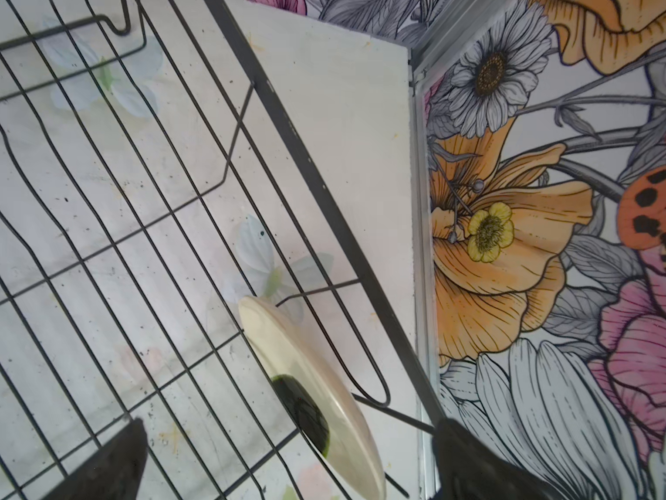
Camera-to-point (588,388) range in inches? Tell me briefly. Around 10.5 in.
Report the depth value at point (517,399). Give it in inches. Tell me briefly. It's 12.4 in away.
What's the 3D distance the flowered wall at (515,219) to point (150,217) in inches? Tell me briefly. Close to 14.2 in.
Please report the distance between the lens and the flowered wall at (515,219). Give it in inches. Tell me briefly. Depth: 13.2 in.
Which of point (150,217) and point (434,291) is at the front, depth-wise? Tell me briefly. Point (150,217) is closer.
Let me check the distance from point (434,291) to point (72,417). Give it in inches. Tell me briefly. Approximately 16.4 in.
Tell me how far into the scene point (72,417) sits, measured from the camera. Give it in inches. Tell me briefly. 7.8 in, roughly.
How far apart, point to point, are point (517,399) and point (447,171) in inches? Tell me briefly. About 10.3 in, straight-line.
